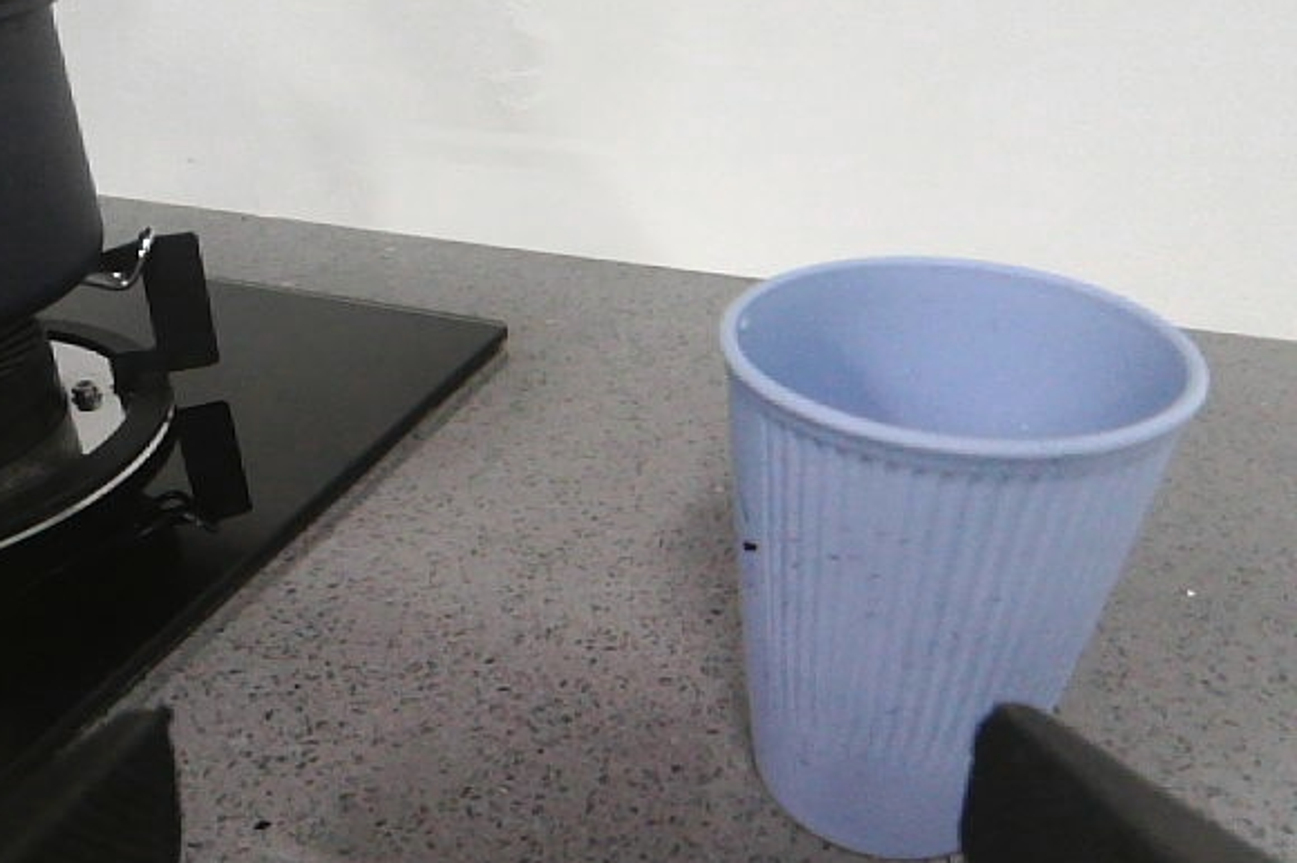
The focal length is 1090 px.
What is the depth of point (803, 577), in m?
0.201
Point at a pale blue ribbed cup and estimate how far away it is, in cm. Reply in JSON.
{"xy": [971, 468], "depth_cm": 17.3}
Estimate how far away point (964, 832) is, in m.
0.107
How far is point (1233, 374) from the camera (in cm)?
41.8
